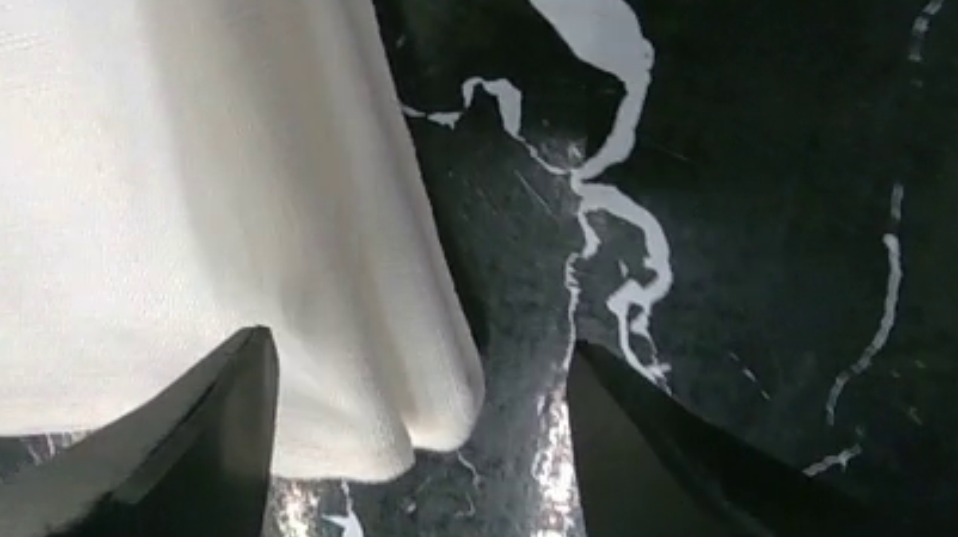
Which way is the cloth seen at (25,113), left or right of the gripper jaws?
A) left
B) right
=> A
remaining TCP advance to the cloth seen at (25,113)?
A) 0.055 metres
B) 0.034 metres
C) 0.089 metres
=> A
